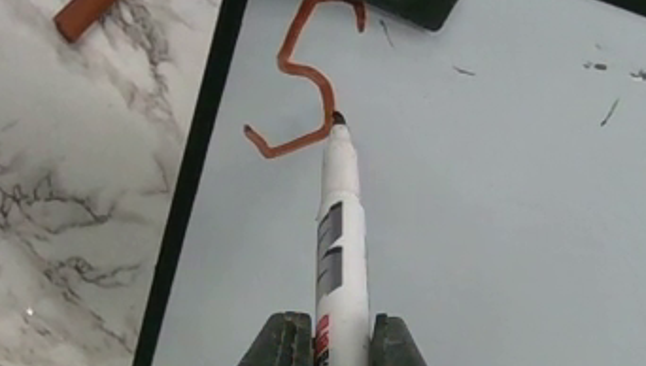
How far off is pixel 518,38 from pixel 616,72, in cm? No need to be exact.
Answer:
3 cm.
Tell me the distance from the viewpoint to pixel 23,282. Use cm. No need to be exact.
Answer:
32 cm.
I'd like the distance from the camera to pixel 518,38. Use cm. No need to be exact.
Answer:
20 cm.
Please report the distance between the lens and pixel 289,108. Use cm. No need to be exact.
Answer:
21 cm.
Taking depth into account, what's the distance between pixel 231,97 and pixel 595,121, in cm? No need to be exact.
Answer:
9 cm.
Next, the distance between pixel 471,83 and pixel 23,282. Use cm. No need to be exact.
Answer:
20 cm.
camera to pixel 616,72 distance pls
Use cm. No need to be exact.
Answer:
20 cm.
